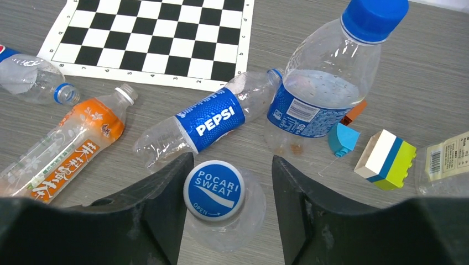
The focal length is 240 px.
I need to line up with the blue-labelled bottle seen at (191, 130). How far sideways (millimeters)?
50 mm left.
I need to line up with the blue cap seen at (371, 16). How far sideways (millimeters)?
77 mm right.
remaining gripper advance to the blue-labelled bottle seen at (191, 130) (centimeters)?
10.2 cm.
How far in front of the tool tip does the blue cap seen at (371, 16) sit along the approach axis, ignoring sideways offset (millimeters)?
50 mm.
